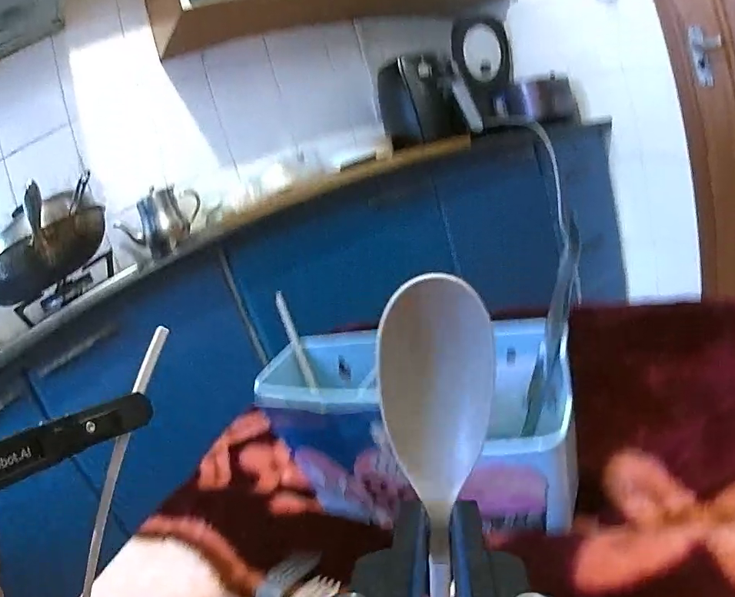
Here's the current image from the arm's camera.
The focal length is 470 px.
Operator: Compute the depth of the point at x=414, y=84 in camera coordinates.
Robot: 1185 mm
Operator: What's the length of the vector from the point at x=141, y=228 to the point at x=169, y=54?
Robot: 489 mm
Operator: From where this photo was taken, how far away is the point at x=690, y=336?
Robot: 369 mm
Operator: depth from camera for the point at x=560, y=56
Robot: 1353 mm
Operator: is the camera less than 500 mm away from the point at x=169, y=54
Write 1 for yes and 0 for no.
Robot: 0
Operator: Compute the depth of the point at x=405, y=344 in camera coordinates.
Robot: 120 mm
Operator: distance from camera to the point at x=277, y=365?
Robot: 320 mm
